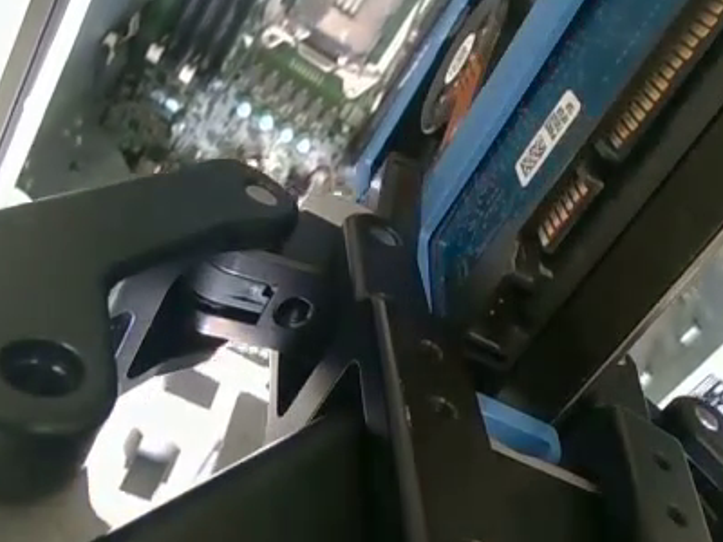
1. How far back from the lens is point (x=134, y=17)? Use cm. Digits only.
41.5
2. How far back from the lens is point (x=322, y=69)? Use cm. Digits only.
43.5
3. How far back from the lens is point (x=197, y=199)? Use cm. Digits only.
9.8
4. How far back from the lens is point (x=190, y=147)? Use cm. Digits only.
46.9
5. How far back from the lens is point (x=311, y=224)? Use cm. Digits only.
11.4
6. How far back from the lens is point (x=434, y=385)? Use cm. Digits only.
8.4
